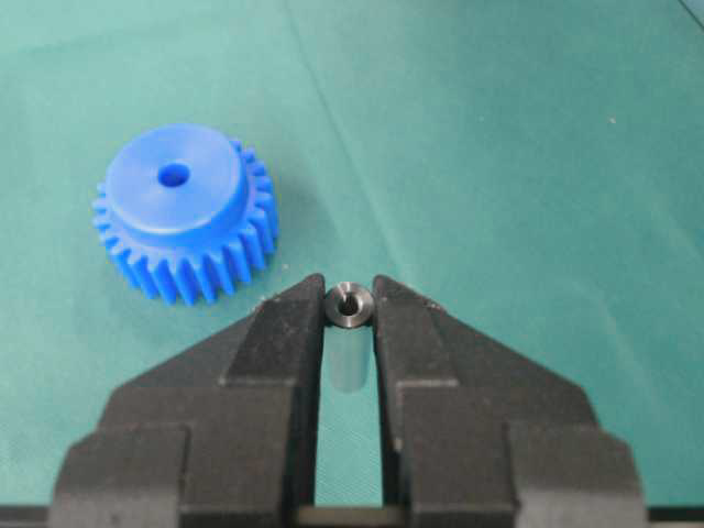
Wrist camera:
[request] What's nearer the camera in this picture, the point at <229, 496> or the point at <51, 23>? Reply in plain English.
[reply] Of the point at <229, 496> and the point at <51, 23>, the camera is closer to the point at <229, 496>.
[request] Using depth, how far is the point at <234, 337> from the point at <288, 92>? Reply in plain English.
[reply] Going straight from the point at <234, 337> to the point at <288, 92> covers 0.297 m.
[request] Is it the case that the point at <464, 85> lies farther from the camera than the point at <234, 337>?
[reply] Yes
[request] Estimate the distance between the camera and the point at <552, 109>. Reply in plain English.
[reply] The distance from the camera to the point at <552, 109> comes out to 0.377 m.
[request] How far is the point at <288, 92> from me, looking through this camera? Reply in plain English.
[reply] The range from the camera to the point at <288, 92> is 0.390 m.
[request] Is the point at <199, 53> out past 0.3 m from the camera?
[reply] Yes
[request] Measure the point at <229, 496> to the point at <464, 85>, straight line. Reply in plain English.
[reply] The point at <229, 496> and the point at <464, 85> are 0.344 m apart.
